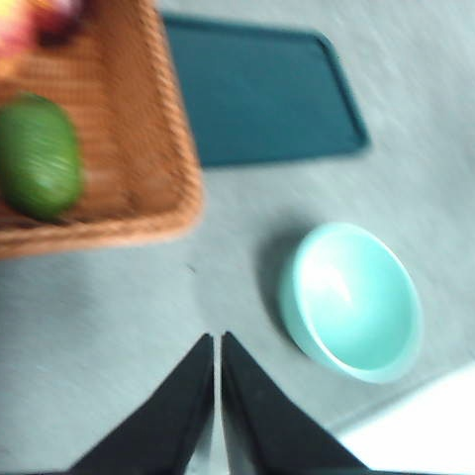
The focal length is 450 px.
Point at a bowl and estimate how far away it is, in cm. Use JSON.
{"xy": [347, 294], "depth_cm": 41.5}
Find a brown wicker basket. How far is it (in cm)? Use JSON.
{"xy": [113, 78], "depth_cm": 36.2}
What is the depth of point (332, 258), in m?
0.403
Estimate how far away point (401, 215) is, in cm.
49.1
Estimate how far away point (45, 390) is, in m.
0.280
